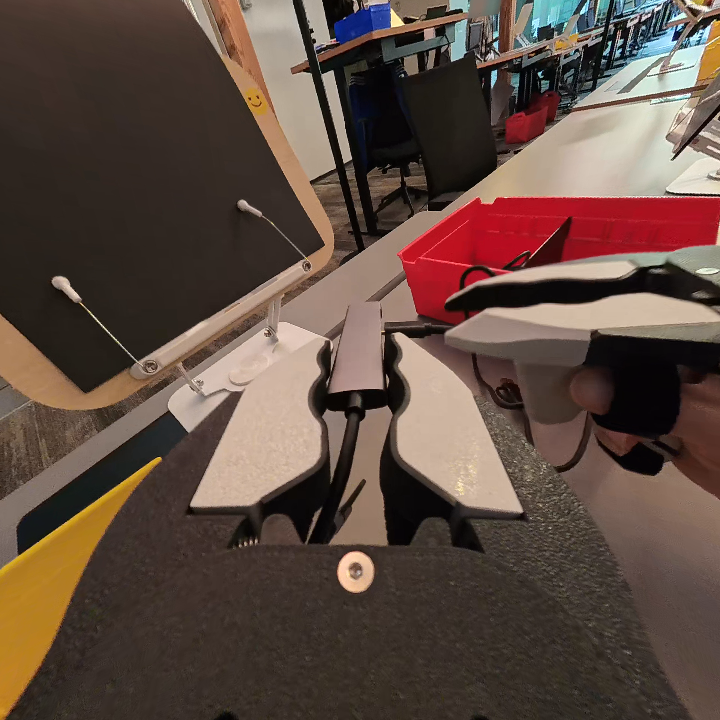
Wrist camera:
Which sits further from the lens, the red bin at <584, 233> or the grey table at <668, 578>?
The red bin.
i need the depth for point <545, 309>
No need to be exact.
Around 128 millimeters.
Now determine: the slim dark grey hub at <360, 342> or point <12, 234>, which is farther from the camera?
Point <12, 234>.
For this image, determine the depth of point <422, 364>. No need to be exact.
Around 107 millimeters.
